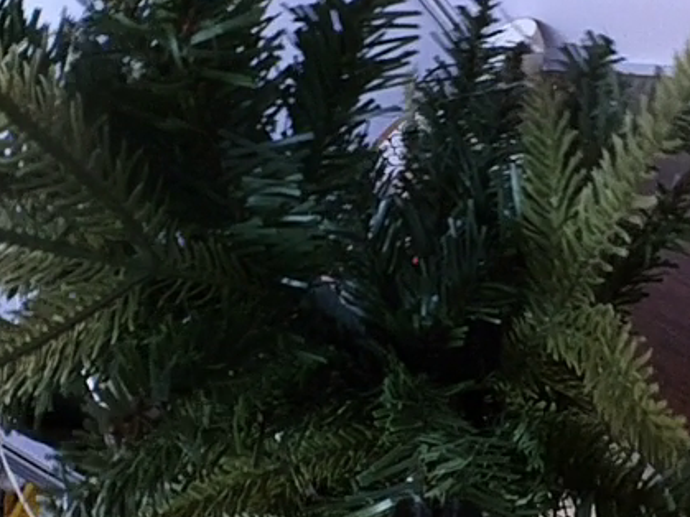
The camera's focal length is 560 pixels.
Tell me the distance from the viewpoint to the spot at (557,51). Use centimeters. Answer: 68.5
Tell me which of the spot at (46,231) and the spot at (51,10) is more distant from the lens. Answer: spot at (51,10)
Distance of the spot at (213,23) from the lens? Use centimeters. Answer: 12.2
